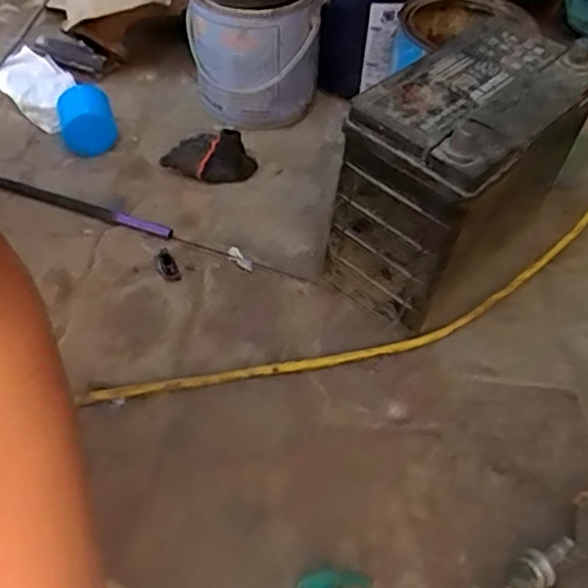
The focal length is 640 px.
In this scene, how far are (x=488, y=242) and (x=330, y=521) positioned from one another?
0.322m

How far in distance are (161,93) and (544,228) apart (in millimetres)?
514

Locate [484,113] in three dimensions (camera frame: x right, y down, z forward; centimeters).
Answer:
(14.9, -14.1, 50.0)

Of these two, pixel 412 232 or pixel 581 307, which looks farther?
pixel 581 307

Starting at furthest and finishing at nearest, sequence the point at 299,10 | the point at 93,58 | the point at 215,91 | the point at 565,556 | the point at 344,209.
1. the point at 93,58
2. the point at 215,91
3. the point at 299,10
4. the point at 344,209
5. the point at 565,556

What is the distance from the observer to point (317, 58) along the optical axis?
82.1cm

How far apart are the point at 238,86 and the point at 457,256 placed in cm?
35.1

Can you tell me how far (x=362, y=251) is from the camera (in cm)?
58.3

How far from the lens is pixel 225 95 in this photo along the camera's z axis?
78.7cm

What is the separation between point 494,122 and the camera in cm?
49.9

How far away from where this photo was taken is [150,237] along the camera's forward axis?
0.684 metres

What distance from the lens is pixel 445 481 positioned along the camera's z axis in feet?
1.711

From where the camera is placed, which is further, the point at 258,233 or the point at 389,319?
the point at 258,233

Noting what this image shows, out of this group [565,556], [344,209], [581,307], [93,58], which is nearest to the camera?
[565,556]

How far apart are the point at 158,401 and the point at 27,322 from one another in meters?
0.309

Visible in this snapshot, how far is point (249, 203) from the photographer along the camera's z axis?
0.742 meters

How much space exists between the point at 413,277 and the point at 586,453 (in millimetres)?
207

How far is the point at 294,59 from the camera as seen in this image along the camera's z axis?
76.8 cm

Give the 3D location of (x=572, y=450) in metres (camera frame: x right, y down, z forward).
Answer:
(0.235, 0.132, 0.542)

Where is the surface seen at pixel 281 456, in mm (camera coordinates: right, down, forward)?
(-10, 135, 533)

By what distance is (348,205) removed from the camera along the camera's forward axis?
56.2 centimetres

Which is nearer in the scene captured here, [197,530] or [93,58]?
[197,530]
